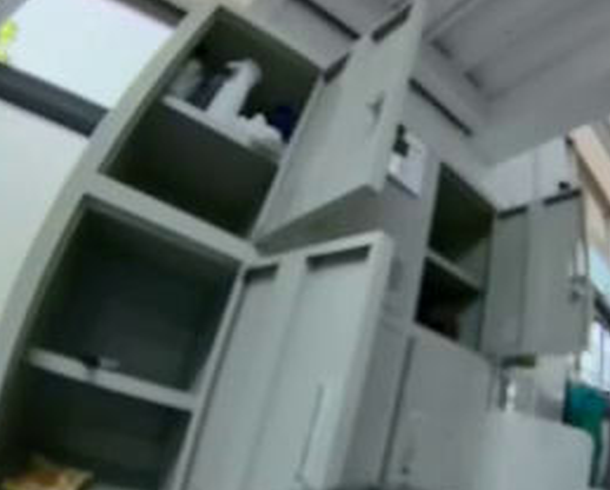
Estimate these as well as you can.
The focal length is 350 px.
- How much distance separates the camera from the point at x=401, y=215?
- 71.3 centimetres.
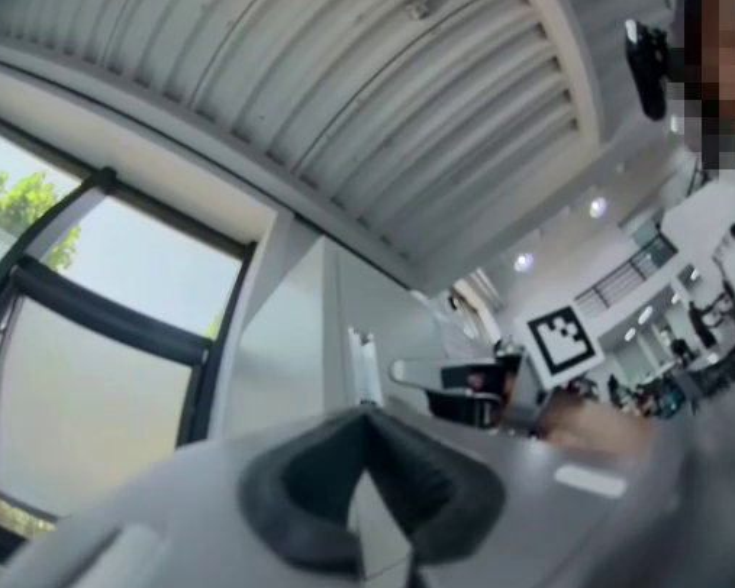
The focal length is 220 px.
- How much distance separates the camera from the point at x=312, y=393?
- 20.3 centimetres.
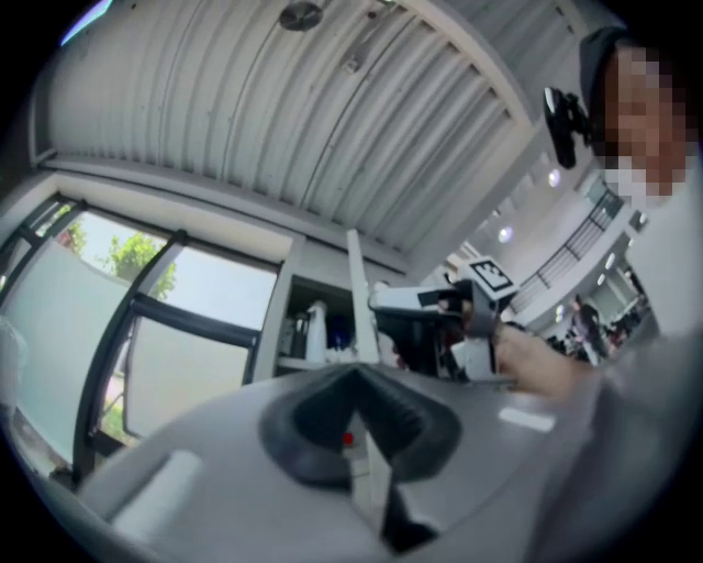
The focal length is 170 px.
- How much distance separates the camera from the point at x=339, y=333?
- 59.1 centimetres.
